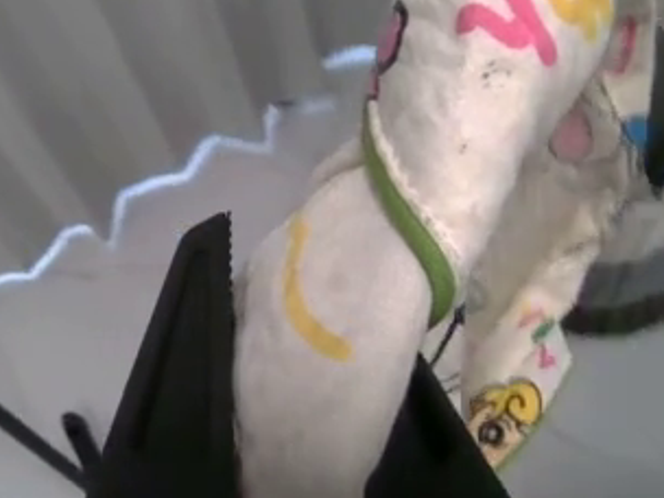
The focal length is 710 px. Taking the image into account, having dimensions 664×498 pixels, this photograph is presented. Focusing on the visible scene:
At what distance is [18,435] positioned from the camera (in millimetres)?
876

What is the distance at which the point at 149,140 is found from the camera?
148.2cm

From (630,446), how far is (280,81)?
0.98 meters

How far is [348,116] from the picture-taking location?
1602mm

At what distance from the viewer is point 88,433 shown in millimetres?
1208

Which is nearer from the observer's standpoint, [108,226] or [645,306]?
[645,306]

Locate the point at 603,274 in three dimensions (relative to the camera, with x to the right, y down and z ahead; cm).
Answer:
(34.1, 3.3, 97.7)

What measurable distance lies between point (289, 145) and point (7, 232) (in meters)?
0.64

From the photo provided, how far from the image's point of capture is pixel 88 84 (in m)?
1.31

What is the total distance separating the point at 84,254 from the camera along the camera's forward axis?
147.0 centimetres

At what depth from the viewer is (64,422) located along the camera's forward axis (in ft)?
3.94

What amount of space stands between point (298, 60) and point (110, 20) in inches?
17.86

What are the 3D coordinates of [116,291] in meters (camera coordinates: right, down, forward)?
(-0.440, 0.088, 1.404)

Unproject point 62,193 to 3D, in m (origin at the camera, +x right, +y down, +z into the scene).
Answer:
(-0.560, -0.117, 1.409)

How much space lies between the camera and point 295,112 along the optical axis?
1636 mm

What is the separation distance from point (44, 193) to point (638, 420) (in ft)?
3.71

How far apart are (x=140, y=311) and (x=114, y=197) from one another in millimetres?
295

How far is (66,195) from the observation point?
141.9 cm

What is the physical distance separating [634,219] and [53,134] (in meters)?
1.01
